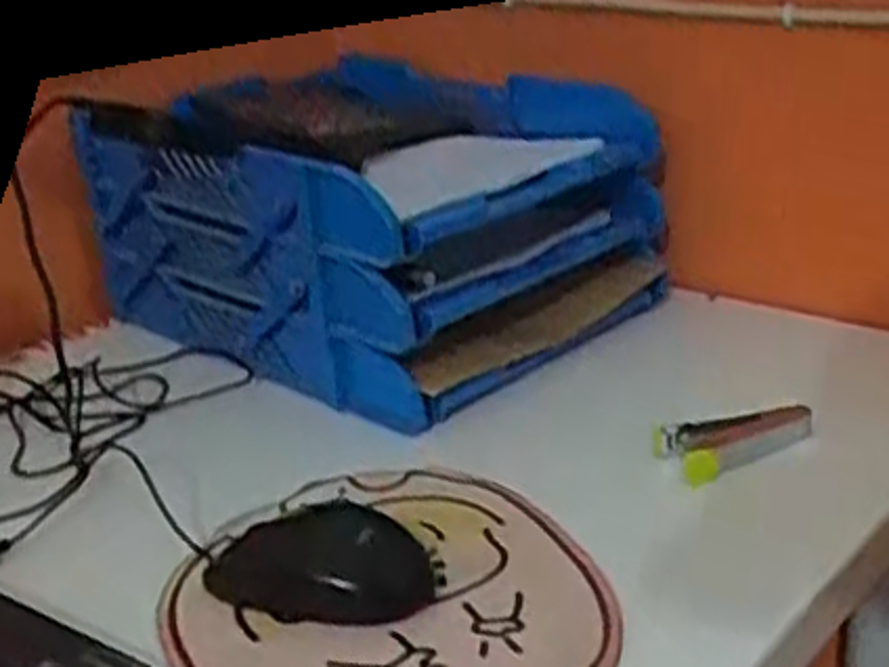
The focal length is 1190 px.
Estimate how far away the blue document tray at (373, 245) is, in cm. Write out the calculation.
Endpoints: (108, 294), (659, 188)
Real span ≈ 39.4 cm
Span in pixels = sqrt((659 - 108)^2 + (294 - 188)^2) = 561 px
Distance from the camera = focal length * real span / span in pixels = 1190 * 39.4 / 561 = 83.6 cm
